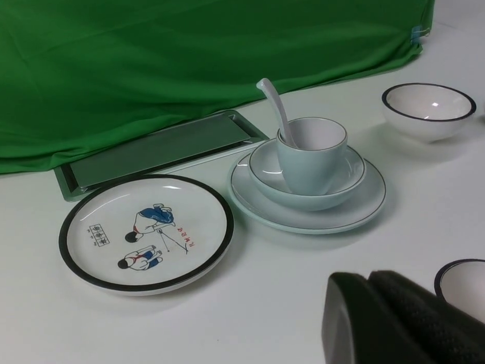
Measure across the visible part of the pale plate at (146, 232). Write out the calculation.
Physical size: about 18.5 cm
Opposite edges: (60, 251), (232, 219)
Size in the image = sqrt((232 - 60)^2 + (251 - 219)^2) = 175 px
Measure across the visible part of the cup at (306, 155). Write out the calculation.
Physical size: about 6.9 cm
Opposite edges: (277, 154), (343, 157)
Size in the image = sqrt((343 - 277)^2 + (157 - 154)^2) = 66 px
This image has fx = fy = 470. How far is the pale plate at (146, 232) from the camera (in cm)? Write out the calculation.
Distance = focal length * physical size / size in the image = 470 * 18.5 / 175 = 49.7 cm
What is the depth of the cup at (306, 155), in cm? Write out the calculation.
Distance = focal length * physical size / size in the image = 470 * 6.9 / 66 = 49.1 cm
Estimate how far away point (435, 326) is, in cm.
9.2
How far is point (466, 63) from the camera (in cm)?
83.7
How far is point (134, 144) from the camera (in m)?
0.689
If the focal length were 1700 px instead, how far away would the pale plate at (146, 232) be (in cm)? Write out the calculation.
Distance = focal length * physical size / size in the image = 1700 * 18.5 / 175 = 179.7 cm
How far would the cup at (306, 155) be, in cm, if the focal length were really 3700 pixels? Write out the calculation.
Distance = focal length * physical size / size in the image = 3700 * 6.9 / 66 = 386.8 cm
